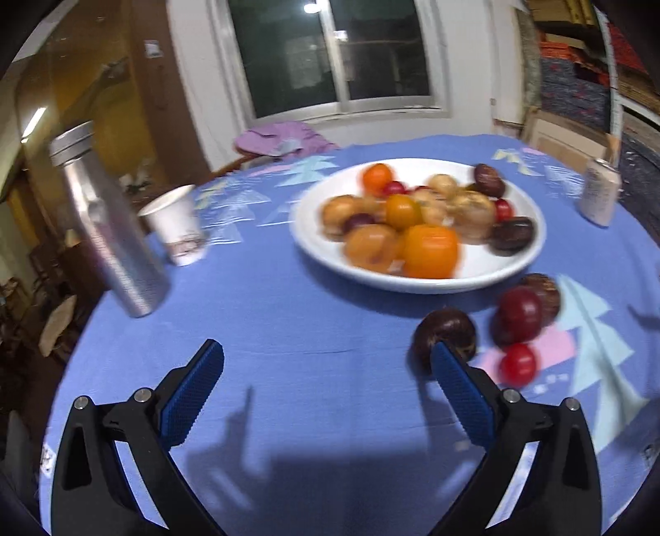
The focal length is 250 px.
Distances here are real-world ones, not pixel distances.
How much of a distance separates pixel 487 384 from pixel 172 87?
56.85 inches

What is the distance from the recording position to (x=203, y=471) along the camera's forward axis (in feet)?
0.351

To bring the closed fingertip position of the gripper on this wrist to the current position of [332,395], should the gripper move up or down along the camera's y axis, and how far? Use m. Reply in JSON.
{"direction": "down", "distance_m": 0.040}

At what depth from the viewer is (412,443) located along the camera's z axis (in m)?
0.109

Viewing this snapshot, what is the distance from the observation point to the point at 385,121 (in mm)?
1141

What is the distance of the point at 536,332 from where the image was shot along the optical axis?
0.370ft

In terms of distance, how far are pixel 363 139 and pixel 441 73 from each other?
639 mm

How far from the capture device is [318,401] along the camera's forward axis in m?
0.139

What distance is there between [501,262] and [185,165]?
1284 millimetres

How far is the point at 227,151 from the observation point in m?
1.220

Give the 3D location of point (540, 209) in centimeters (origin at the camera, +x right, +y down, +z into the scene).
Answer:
(28.9, -8.4, 24.4)

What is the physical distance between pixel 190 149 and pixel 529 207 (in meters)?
1.367

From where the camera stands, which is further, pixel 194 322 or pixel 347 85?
pixel 347 85

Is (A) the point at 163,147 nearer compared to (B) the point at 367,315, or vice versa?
(B) the point at 367,315

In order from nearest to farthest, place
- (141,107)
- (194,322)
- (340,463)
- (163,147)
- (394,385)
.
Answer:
(340,463) < (394,385) < (194,322) < (141,107) < (163,147)

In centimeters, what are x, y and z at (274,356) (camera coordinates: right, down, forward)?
(-3.7, 6.0, 17.0)

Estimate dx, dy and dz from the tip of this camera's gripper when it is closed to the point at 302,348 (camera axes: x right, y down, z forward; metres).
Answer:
(-0.016, 0.019, 0.041)

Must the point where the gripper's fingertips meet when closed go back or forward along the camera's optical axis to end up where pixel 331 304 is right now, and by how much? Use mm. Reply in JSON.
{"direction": "forward", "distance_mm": 67}

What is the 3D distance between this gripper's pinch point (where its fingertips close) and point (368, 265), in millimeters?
57

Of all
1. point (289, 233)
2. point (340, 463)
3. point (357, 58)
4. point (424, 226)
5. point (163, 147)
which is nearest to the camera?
point (340, 463)

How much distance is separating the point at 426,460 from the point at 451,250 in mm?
131

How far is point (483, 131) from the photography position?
1109 millimetres

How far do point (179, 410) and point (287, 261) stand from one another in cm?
19.3

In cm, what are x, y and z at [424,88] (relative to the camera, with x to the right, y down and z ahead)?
(56.3, -104.9, 109.1)

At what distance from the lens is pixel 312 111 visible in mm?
1210

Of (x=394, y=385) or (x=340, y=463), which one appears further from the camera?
(x=394, y=385)

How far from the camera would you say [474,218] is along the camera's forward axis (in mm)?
188
